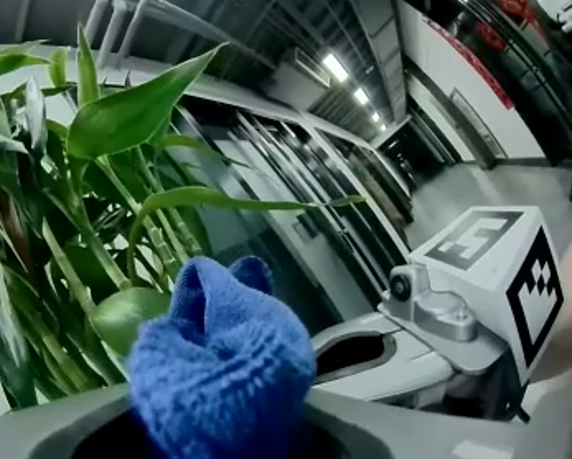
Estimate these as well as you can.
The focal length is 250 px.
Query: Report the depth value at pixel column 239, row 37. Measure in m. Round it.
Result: 2.28 m
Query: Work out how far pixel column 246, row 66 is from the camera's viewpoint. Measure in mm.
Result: 2700 mm
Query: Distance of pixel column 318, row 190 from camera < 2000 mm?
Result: no
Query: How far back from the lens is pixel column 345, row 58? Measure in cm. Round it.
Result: 385 cm
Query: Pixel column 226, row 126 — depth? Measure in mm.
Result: 2105 mm
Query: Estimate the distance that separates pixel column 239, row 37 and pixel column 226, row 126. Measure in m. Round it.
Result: 1.11 m
